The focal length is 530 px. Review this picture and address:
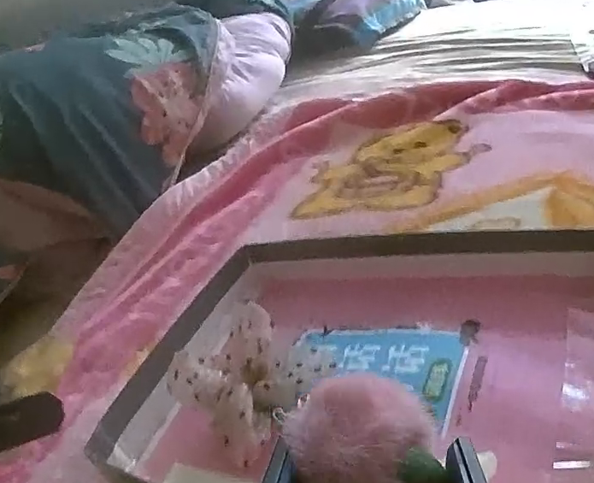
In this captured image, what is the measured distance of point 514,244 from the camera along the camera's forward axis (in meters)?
0.34

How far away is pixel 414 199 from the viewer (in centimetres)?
49.6

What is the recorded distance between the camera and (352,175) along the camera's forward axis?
597 mm

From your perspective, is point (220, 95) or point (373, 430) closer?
point (373, 430)

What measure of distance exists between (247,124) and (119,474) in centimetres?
73.5

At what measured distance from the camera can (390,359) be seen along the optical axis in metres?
0.32

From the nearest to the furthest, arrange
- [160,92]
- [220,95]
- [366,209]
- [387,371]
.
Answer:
1. [387,371]
2. [366,209]
3. [160,92]
4. [220,95]

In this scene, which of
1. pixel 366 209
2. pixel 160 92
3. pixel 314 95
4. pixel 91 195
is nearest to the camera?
pixel 366 209

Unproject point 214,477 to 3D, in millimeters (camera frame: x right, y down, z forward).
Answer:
(-53, 137, 287)

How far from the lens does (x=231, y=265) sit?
0.43 meters

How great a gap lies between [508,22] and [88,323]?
1143mm

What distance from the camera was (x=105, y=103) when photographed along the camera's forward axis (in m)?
0.61

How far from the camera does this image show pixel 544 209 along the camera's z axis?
0.41 meters

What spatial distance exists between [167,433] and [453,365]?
199 mm

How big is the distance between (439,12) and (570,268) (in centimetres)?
142.7

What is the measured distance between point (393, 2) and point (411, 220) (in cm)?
120.2

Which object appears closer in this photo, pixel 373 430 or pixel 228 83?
pixel 373 430

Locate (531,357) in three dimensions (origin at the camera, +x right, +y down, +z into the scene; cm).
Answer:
(13.6, 6.6, 28.0)

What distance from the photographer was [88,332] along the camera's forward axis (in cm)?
51.5

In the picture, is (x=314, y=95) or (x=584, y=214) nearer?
(x=584, y=214)

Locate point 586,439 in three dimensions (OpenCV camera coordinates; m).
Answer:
(0.143, 0.096, 0.217)

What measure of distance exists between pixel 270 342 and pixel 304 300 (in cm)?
9.0

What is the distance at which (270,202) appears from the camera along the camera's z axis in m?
0.61
